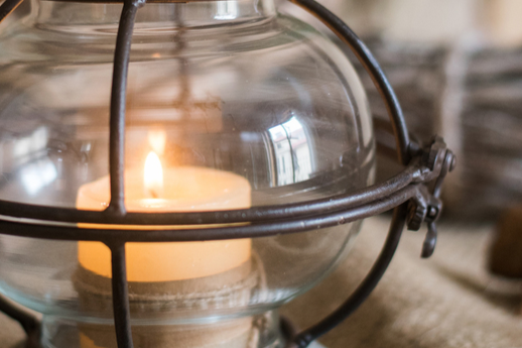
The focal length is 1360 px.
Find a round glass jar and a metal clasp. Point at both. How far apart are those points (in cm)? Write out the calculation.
Round glass jar: pixel (206, 148), depth ≈ 42.9 cm
Metal clasp: pixel (430, 194), depth ≈ 46.9 cm
Gap across the image ≈ 8.1 cm
Depth gap = 46.9 - 42.9 = 4.0 cm
Total distance = √(gap across the image² + depth gap²) = √(8.1² + 4.0²) = 9.0 cm
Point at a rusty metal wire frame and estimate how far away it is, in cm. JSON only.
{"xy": [116, 213], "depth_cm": 39.9}
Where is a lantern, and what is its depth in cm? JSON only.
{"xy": [155, 185], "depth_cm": 43.8}
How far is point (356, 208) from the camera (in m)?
0.422
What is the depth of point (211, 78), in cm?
44.0
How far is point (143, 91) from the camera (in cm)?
43.9
